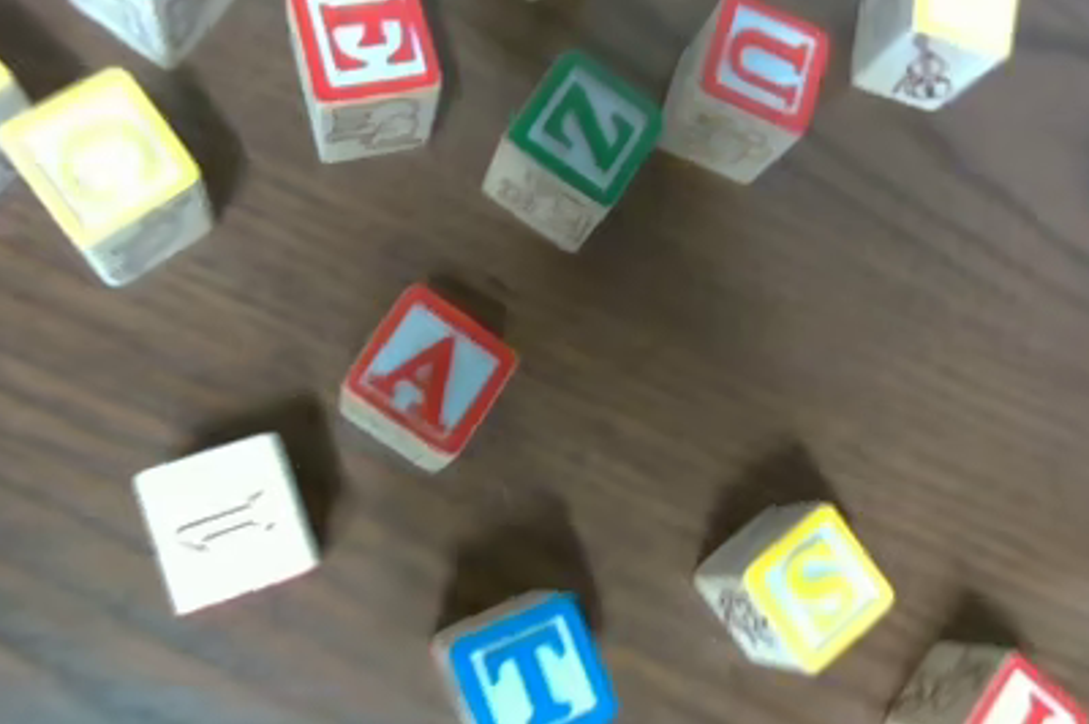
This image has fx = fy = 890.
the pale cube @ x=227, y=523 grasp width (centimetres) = 3.1
